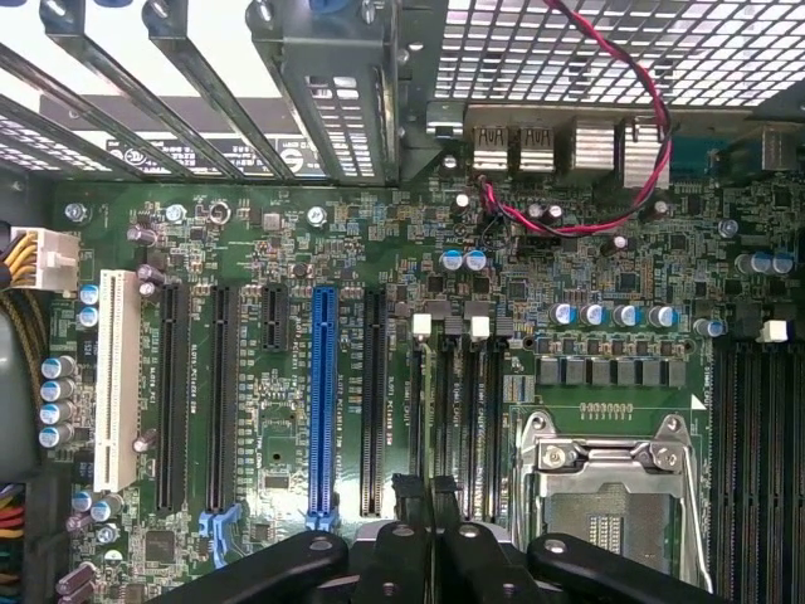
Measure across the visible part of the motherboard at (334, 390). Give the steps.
Real size: about 26.4 cm
Opposite edges: (74, 393), (713, 386)
Size in the image = sqrt((713 - 74)^2 + (393 - 386)^2) = 639 px
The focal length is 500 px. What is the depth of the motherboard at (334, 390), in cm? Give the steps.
Depth = focal length * real size / size in the image = 500 * 26.4 / 639 = 20.7 cm
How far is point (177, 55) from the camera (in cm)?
10.5
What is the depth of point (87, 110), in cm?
13.6
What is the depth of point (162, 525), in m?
0.202
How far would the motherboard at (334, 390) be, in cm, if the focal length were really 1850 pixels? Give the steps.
Depth = focal length * real size / size in the image = 1850 * 26.4 / 639 = 76.4 cm
